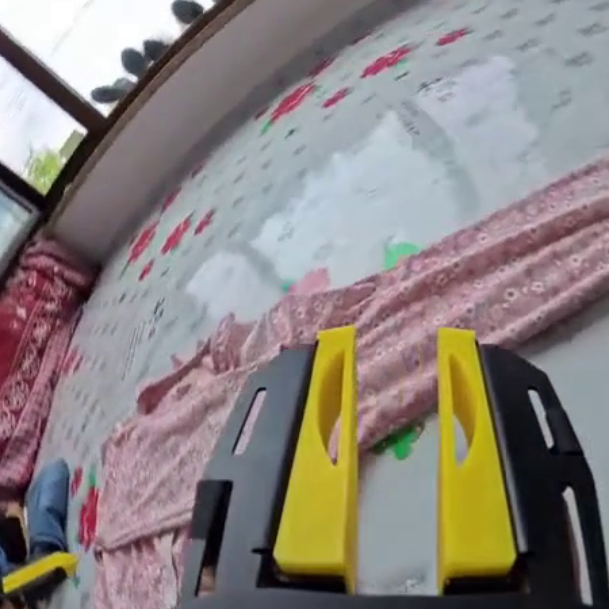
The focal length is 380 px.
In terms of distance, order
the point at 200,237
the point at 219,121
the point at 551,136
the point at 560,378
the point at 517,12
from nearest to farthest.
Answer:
the point at 560,378
the point at 551,136
the point at 517,12
the point at 200,237
the point at 219,121

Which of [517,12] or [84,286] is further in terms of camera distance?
[84,286]

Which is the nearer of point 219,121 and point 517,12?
point 517,12

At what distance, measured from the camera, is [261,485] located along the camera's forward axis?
7.2 cm

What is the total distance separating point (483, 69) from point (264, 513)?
25.51 inches

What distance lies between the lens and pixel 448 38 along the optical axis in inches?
25.48

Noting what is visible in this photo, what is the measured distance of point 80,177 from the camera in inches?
57.00

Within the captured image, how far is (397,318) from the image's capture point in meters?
0.32

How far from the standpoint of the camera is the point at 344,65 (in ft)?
3.13

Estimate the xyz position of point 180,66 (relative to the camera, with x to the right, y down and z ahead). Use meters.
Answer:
(-0.486, -0.868, 1.248)

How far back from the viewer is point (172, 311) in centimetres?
73.8

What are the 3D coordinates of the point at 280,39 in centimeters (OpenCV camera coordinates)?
(-12.7, -96.7, 123.4)

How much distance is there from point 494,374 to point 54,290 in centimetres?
178.2

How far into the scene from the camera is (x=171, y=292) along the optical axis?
2.633ft

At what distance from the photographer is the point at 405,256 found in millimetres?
367

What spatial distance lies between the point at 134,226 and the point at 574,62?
1616mm

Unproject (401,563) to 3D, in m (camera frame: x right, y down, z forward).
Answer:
(0.058, 0.171, 0.208)

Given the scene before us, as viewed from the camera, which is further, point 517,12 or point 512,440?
point 517,12

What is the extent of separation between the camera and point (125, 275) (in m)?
1.24

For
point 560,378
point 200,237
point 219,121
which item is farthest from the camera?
point 219,121

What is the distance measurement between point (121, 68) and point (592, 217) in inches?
72.77

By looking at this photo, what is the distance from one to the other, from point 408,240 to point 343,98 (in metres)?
0.56

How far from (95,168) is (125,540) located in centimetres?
147.1
